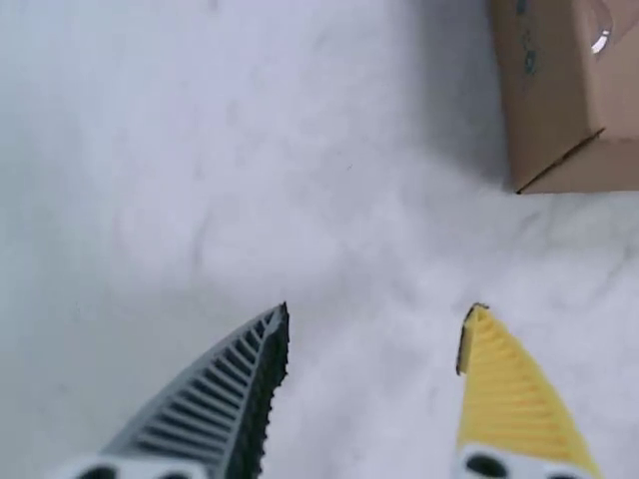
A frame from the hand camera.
[request] Tell me which of pixel (x=138, y=143) and the cardboard box at (x=559, y=100) sits nearer to the lens.
[reply] The cardboard box at (x=559, y=100), I think.
[request] Tell me which of pixel (x=468, y=20) and pixel (x=506, y=414) sits nearer to the lens.
[reply] Pixel (x=506, y=414), I think.
[request] Find the real distance, not the image one, between the cardboard box at (x=559, y=100) and pixel (x=468, y=20).
[reply] About 69mm.
[request] please estimate depth for pixel (x=327, y=137)
[reply] Its depth is about 174mm.
[request] Give me the depth of pixel (x=243, y=214).
[reply] Depth: 169mm.
